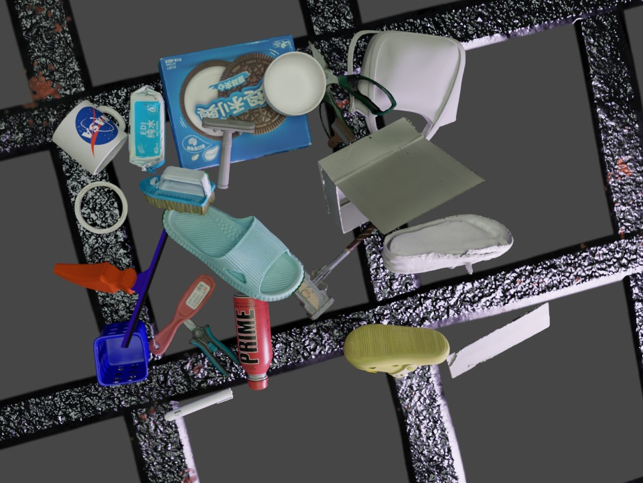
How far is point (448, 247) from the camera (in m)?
1.092
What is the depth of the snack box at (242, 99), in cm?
108.1
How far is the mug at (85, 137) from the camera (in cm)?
105.5
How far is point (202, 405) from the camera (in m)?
1.131
